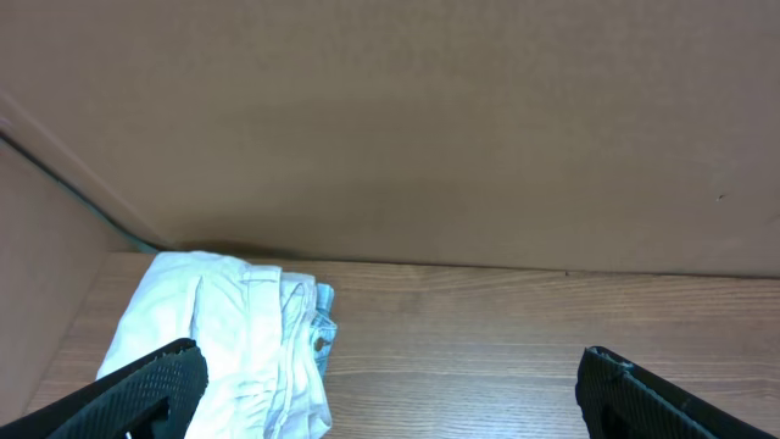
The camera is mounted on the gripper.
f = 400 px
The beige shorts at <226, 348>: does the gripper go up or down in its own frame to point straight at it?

down

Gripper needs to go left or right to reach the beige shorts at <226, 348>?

left

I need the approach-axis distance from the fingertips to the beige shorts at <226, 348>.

28.4 cm

